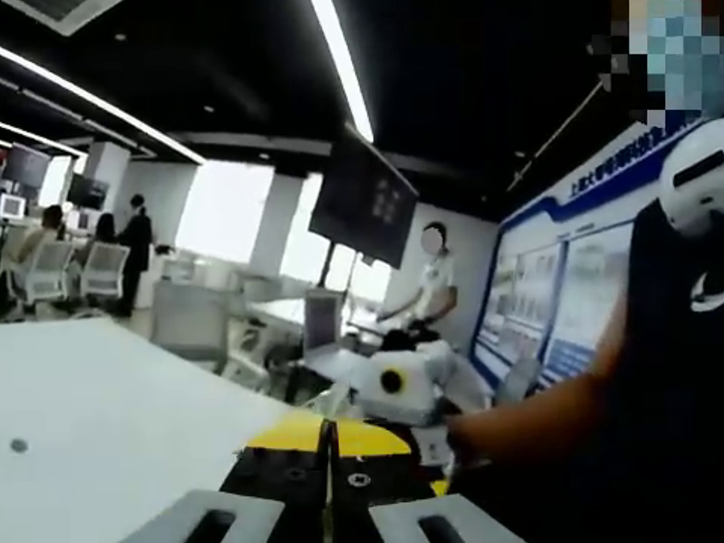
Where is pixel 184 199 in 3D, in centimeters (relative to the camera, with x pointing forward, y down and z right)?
(480.4, -126.1, -306.1)

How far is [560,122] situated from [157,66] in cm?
391.4

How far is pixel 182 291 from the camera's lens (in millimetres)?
1415

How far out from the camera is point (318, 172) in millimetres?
4844

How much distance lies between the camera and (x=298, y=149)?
3963 millimetres

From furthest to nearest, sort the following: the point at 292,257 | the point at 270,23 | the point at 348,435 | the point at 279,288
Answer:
the point at 292,257
the point at 279,288
the point at 270,23
the point at 348,435

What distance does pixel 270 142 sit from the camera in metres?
3.959

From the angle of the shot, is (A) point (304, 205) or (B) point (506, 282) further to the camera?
(A) point (304, 205)

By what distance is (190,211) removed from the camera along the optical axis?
15.794ft

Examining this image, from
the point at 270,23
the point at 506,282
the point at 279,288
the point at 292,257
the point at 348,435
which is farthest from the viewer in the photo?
the point at 292,257

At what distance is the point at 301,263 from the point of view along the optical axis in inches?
187.72

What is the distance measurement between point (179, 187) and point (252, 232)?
1700 millimetres

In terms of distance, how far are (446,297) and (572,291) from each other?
0.952 meters

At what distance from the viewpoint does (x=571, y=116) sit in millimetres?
1937

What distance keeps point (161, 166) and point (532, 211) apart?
599.4cm

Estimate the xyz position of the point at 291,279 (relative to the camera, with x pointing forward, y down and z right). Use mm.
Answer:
(4450, 110, -1003)

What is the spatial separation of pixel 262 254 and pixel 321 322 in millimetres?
3985

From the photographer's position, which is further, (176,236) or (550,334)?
(176,236)

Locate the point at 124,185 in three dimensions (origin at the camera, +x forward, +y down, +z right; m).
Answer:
(4.784, -1.695, -4.619)

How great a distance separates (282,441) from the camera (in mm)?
87

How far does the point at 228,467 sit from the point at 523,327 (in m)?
2.658

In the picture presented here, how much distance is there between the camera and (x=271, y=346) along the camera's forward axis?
2.208 metres

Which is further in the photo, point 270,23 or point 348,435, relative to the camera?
point 270,23
